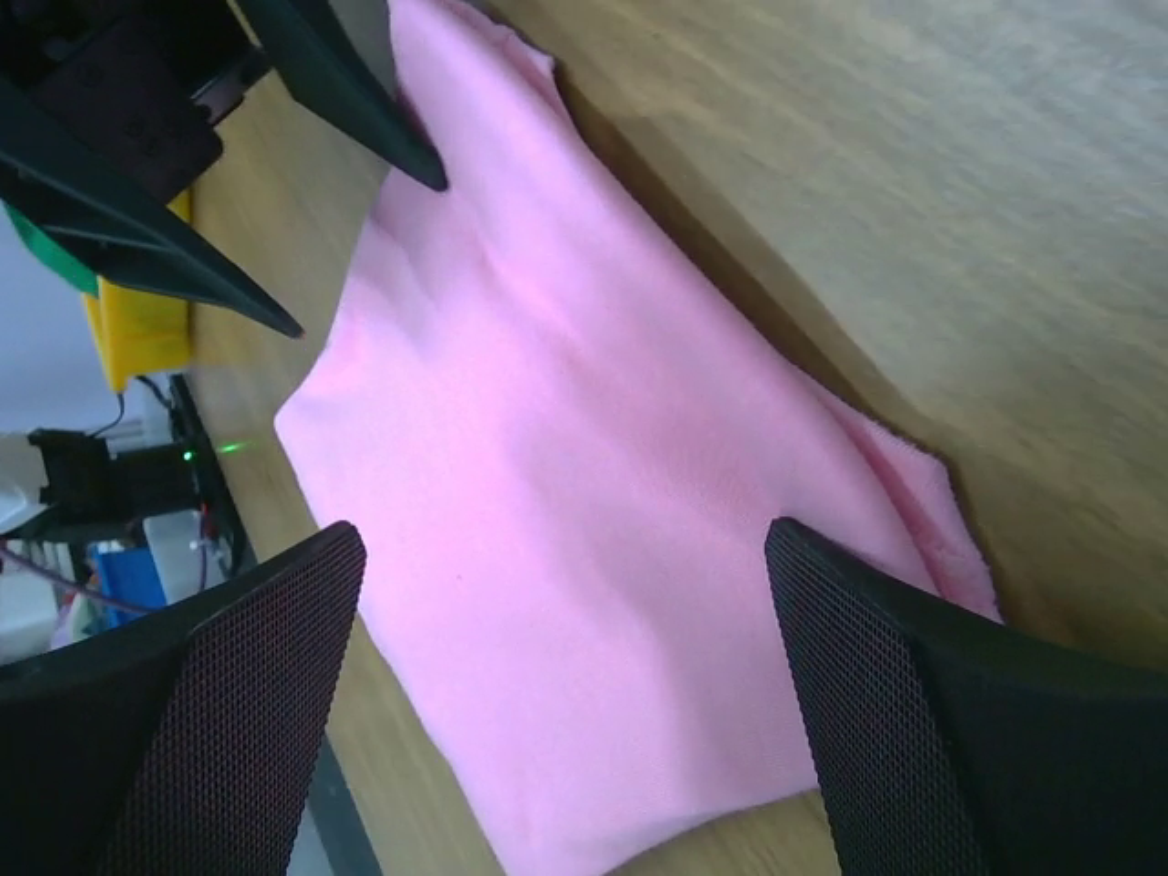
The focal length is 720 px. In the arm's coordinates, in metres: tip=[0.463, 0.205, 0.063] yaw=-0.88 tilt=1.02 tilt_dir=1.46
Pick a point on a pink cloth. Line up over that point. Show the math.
Pink cloth: pixel (561, 442)
Where the gripper would land: (653, 509)
Error right in the picture: about -0.031 m
Error up in the picture: about 0.011 m
Picture right, in the arm's axes = (cos(yaw), sin(yaw)) = (cos(-0.88), sin(-0.88)) = (0.637, -0.771)
Picture up, in the arm's axes = (-sin(yaw), cos(yaw)) = (0.771, 0.637)
Move = error right * picture right + error up * picture up = -0.031 * (0.637, -0.771) + 0.011 * (0.771, 0.637) = (-0.011, 0.031) m
New position = tip + move = (0.463, 0.205) + (-0.011, 0.031) = (0.452, 0.236) m
Distance to move = sqrt((-0.011)^2 + 0.031^2) = 0.033 m
Lined up already (within 0.02 m)? 0.033 >= 0.02, so no
